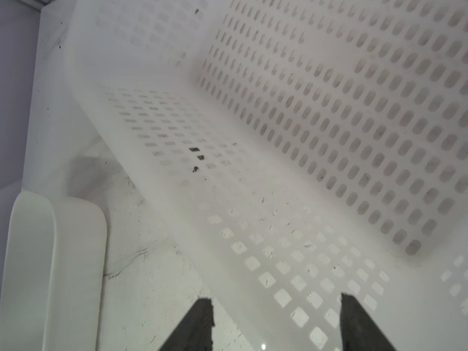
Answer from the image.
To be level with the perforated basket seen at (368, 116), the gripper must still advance 12 cm.
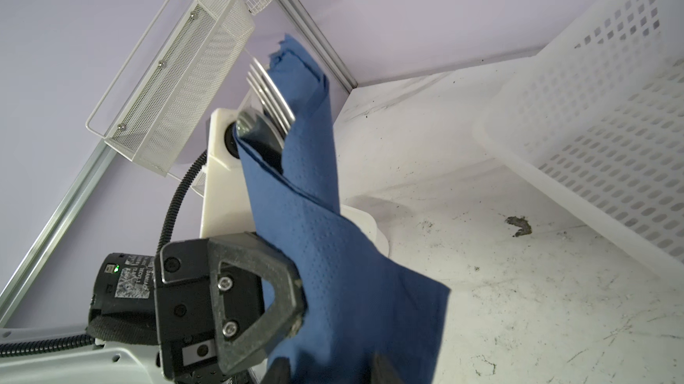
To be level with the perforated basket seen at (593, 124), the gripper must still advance 27 cm.
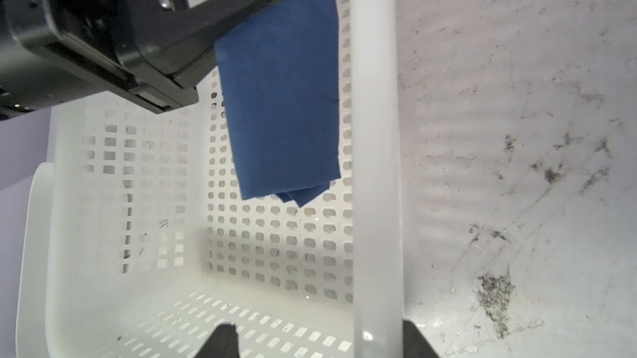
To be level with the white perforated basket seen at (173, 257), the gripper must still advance 16 cm.
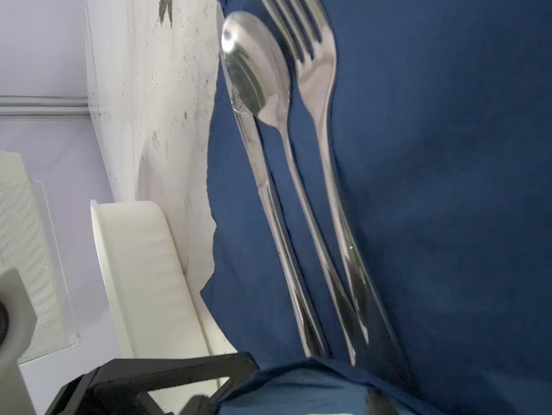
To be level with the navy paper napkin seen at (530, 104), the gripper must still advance 1 cm.
